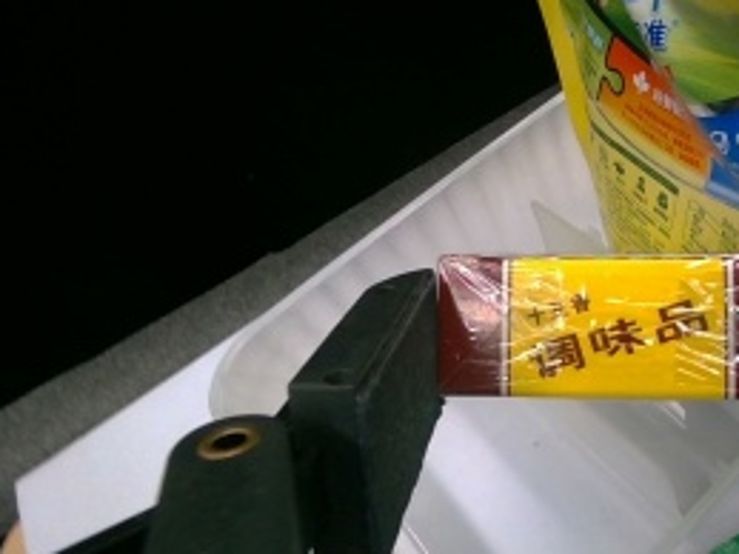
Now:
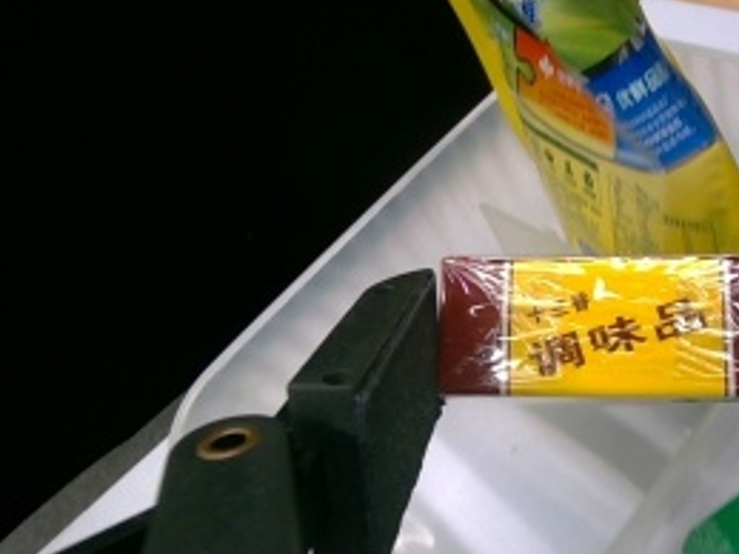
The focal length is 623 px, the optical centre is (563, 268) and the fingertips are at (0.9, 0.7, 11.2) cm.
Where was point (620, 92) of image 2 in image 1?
out of view
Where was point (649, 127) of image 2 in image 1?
out of view
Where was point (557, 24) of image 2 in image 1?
[686, 53]
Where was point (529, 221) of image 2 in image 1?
[574, 222]
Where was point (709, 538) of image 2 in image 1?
out of view
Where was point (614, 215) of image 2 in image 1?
[686, 241]
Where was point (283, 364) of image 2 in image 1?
[294, 351]
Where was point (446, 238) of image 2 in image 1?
[500, 229]
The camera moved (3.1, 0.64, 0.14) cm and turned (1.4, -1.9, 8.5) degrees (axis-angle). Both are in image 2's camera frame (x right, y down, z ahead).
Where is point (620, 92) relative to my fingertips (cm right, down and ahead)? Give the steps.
Same point in image 1: out of view, so can't triangulate
Depth: about 15.9 cm
Right of the camera = (x - centre x) * depth / focal length = (620 - 563) * 15.9 / 623 = 1.5 cm
Down from the camera = (y - centre y) * depth / focal length = (92 - 268) * 15.9 / 623 = -4.5 cm
From the fingertips = (right, down, depth) - fingertips = (1.5, -4.5, 15.9) - (0.9, 0.7, 11.2) = (0.6, -5.2, 4.7) cm
Is that point where the fingertips would close? no
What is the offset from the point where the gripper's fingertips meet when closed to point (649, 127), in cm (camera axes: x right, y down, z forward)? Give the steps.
Same point in image 1: out of view, so can't triangulate
Depth: about 16.0 cm
Right of the camera = (x - centre x) * depth / focal length = (649 - 563) * 16.0 / 623 = 2.2 cm
Down from the camera = (y - centre y) * depth / focal length = (127 - 268) * 16.0 / 623 = -3.6 cm
From the fingertips = (right, down, depth) - fingertips = (2.2, -3.6, 16.0) - (0.9, 0.7, 11.2) = (1.3, -4.3, 4.8) cm
Is that point where the fingertips would close? no
